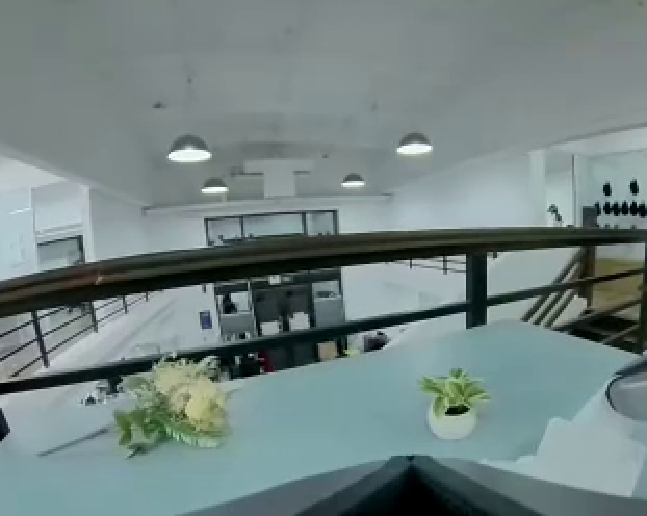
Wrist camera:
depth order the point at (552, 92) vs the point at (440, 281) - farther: The point at (440, 281).
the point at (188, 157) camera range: 3.72 m.
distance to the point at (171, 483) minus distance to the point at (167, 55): -3.02 m.
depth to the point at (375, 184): 6.67 m.
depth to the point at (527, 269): 2.57 m.
